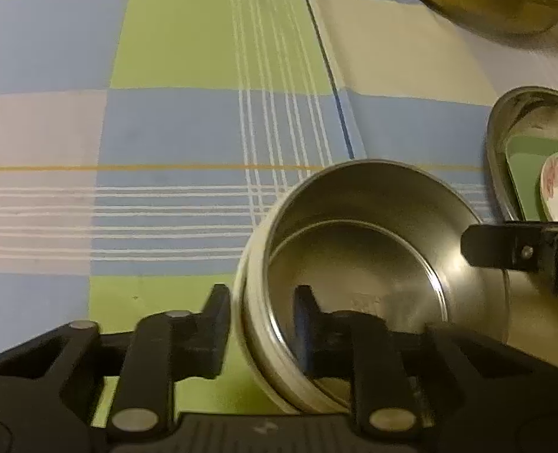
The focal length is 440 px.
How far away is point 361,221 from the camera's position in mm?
205

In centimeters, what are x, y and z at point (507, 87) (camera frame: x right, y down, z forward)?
(23.3, -13.6, 38.7)

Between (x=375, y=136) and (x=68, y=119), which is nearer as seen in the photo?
(x=68, y=119)

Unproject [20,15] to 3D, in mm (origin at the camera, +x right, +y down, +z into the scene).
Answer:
(-244, -195, 328)

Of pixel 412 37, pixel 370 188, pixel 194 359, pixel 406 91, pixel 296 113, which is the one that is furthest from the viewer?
pixel 412 37

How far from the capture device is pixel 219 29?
35.4 centimetres

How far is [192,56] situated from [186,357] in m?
0.295

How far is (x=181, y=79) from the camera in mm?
321

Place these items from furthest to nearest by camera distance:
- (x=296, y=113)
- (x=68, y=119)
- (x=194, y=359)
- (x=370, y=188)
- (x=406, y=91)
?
(x=406, y=91) → (x=296, y=113) → (x=68, y=119) → (x=370, y=188) → (x=194, y=359)

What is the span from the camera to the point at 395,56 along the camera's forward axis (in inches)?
14.81

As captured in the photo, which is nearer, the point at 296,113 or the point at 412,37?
the point at 296,113

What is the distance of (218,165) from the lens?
29.3 centimetres

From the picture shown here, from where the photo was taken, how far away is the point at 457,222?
19.1cm

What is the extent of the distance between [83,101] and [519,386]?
0.321m

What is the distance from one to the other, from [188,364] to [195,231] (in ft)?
0.571

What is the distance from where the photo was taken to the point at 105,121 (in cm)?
29.2

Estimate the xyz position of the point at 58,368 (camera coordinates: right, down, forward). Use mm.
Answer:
(-41, 28, 73)

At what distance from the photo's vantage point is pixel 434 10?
42.7 cm

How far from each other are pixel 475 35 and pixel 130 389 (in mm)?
488

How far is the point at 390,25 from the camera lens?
15.68 inches

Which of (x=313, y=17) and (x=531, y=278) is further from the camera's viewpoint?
(x=313, y=17)

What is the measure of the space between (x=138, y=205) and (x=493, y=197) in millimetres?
263
